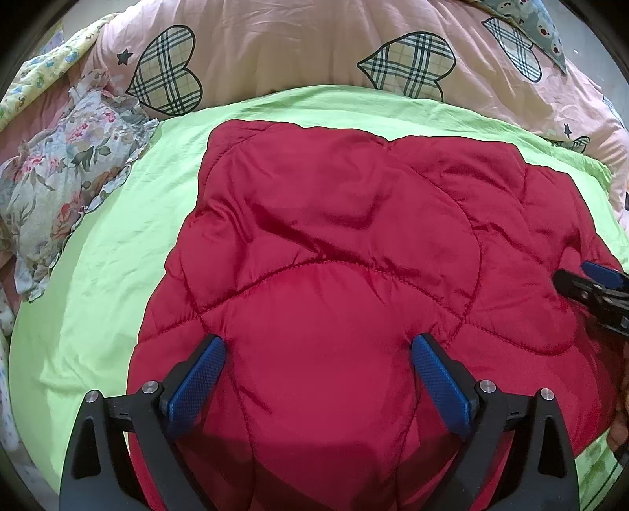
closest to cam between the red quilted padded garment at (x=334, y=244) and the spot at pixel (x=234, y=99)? The red quilted padded garment at (x=334, y=244).
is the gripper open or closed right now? Open
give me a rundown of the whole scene A dark red quilted padded item lies on a light green cloth, with black gripper fingers with blue pads reaching in from the bottom edge. Behind it is pink fabric with plaid hearts and small stars, and a floral ruffled piece sits on the left. Another black, blue-padded gripper part shows at the right edge.
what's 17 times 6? 102
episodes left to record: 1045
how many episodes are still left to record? 1045 episodes
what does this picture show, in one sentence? A wrist-camera view of black gripper fingers with blue pads over a red quilted item, surrounded by green, pink and floral fabrics.
